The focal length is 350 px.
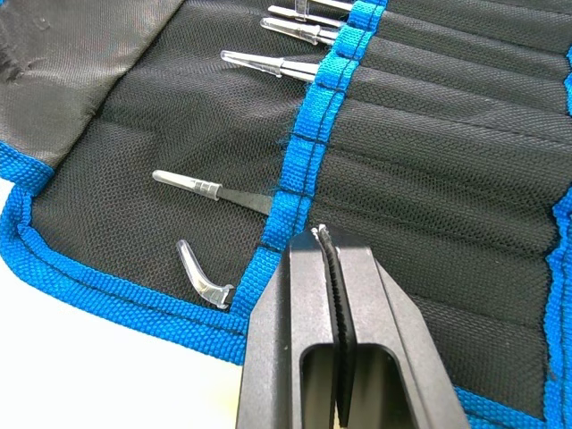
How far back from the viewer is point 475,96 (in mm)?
127

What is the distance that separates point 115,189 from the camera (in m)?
0.12

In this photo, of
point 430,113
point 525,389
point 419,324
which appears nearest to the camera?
point 419,324

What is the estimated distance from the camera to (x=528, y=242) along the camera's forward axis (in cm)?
10.3

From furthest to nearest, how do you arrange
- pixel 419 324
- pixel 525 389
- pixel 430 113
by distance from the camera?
pixel 430 113 → pixel 525 389 → pixel 419 324

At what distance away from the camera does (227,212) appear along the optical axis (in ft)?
0.37

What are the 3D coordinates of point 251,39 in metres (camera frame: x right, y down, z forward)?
(-0.014, -0.071, 0.143)

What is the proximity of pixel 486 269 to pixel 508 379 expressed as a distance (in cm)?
2.9

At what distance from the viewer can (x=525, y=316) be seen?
9.6 cm

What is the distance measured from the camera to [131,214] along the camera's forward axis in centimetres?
11.3

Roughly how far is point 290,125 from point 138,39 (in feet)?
0.26

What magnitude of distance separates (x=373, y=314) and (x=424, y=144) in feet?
0.23

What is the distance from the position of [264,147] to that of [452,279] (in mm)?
71

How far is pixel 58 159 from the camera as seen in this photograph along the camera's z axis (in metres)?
0.12

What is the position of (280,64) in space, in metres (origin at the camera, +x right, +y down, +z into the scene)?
(-0.002, -0.056, 0.133)

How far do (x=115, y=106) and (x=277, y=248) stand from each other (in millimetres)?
84

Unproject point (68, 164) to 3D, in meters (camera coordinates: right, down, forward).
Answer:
(-0.077, -0.017, 0.123)

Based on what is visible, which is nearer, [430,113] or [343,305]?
[343,305]

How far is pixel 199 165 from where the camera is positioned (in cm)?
11.9

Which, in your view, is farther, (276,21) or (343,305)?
(276,21)

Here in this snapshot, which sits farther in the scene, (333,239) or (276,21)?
(276,21)

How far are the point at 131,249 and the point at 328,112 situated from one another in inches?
3.04

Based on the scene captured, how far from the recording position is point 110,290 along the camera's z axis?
0.10 metres
